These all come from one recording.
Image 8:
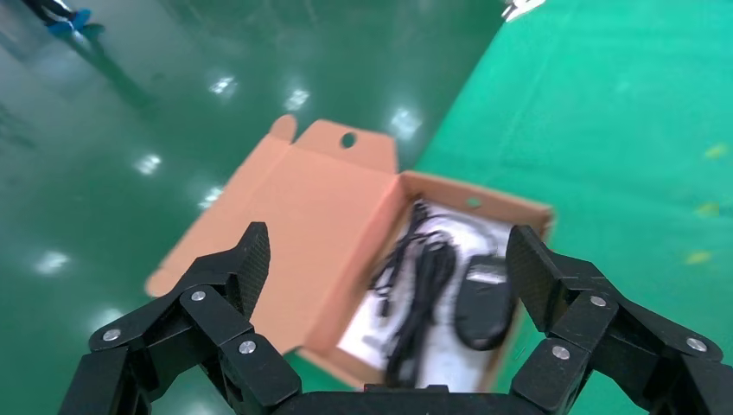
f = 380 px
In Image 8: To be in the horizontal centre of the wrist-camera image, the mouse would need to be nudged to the left.
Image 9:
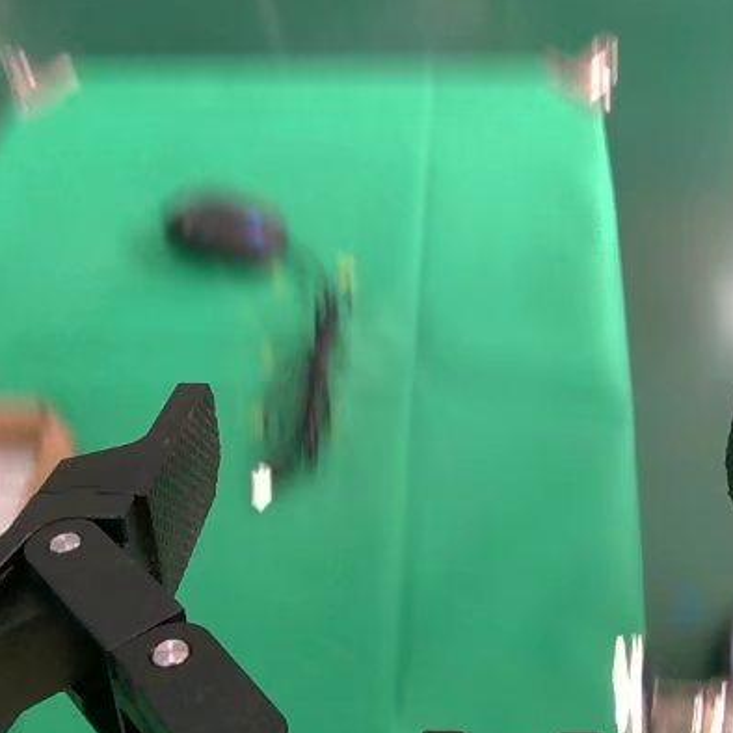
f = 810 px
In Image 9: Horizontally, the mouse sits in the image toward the left.
